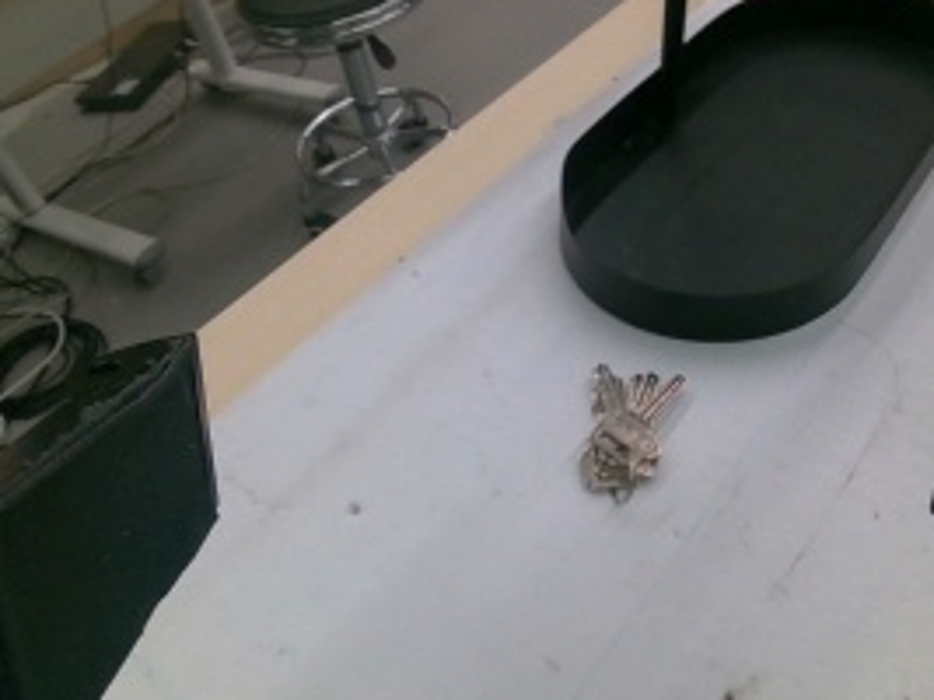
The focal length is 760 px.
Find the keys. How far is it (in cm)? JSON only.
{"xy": [624, 428], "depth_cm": 31.3}
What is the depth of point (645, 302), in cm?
33.3
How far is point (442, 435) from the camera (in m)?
0.327
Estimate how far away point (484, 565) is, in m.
0.284
